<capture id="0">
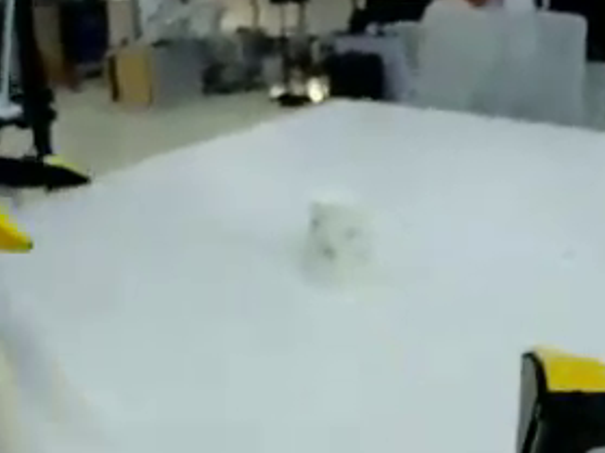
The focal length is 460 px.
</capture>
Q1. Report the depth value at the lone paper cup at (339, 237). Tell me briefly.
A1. 409 millimetres.

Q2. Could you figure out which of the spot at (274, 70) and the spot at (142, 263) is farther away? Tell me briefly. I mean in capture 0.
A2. The spot at (274, 70) is farther.

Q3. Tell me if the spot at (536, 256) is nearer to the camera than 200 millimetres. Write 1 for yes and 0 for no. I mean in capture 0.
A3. 0

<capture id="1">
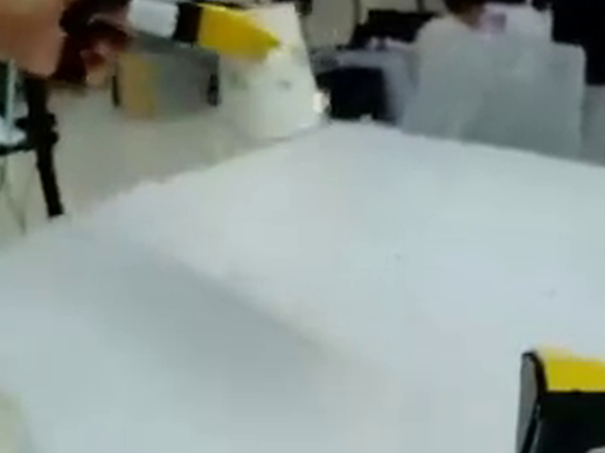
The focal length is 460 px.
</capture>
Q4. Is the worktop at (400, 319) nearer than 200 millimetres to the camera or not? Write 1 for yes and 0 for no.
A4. 0

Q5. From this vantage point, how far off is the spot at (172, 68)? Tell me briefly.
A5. Its depth is about 5175 millimetres.

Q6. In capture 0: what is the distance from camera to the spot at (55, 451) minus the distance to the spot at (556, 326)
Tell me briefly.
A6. -103 millimetres.

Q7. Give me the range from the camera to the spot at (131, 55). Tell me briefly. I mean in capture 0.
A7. Its depth is about 4991 millimetres.

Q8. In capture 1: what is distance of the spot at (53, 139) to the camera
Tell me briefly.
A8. I'd estimate 766 millimetres.

